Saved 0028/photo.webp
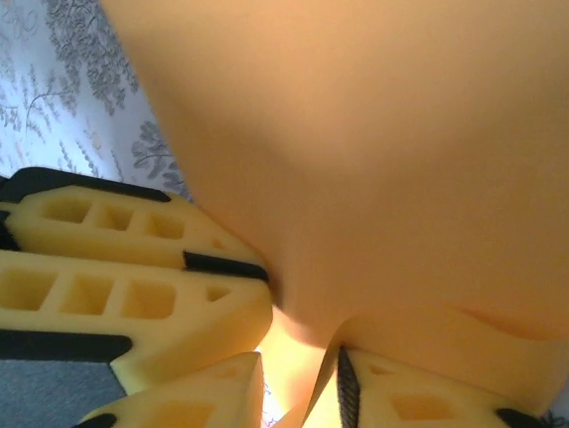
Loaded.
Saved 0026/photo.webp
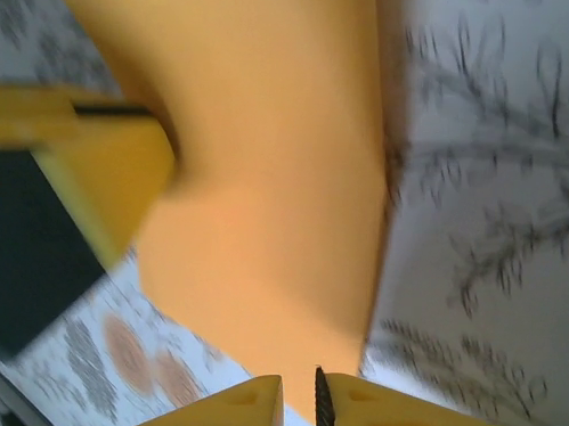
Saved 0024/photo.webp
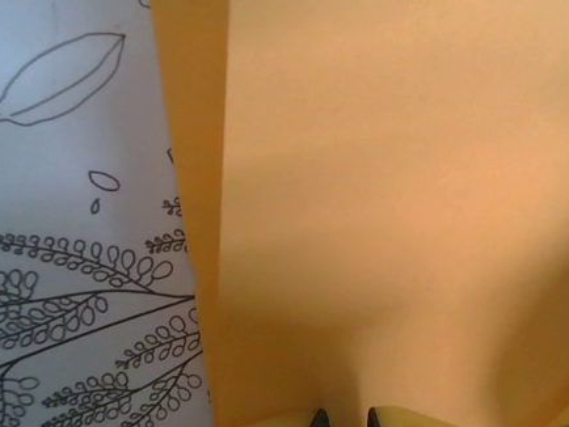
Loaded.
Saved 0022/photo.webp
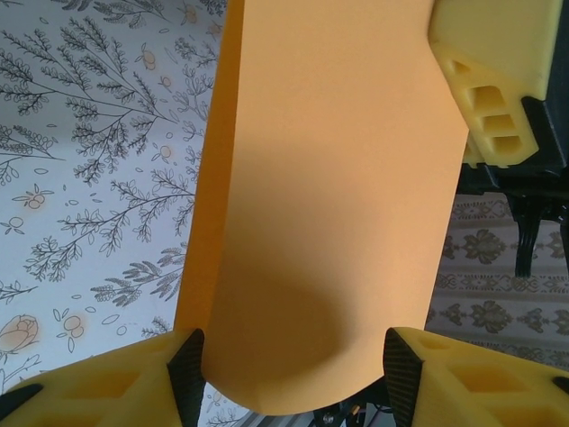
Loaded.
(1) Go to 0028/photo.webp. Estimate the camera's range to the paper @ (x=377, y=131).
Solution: Roughly 67 millimetres.
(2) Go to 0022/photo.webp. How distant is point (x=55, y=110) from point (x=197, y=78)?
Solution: Roughly 124 millimetres.
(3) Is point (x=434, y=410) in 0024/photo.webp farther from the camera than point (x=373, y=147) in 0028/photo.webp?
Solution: Yes.
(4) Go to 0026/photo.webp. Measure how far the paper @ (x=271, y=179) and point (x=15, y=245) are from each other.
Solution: Roughly 59 millimetres.
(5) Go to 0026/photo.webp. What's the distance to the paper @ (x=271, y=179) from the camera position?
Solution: Roughly 110 millimetres.
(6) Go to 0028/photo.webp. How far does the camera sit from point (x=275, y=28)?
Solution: Roughly 77 millimetres.
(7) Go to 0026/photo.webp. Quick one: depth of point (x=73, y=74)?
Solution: Roughly 168 millimetres.
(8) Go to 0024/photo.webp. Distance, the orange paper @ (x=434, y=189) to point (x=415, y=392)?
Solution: Roughly 40 millimetres.
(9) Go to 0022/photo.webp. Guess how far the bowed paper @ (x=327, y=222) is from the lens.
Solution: Roughly 95 millimetres.
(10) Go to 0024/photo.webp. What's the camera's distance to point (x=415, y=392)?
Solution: Roughly 96 millimetres.
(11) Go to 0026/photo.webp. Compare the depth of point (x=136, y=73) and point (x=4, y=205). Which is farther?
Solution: Point (x=136, y=73).
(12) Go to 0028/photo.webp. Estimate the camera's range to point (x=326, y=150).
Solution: Roughly 77 millimetres.
